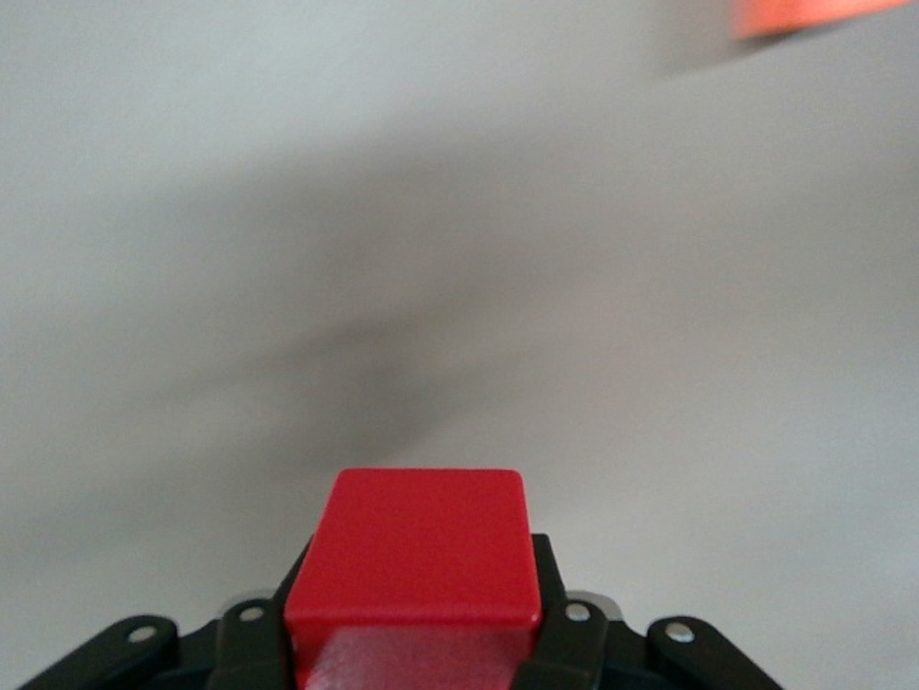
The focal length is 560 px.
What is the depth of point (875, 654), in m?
0.513
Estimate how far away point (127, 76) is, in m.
0.221
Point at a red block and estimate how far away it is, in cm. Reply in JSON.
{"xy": [417, 590], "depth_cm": 10.7}
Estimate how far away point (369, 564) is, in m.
0.114
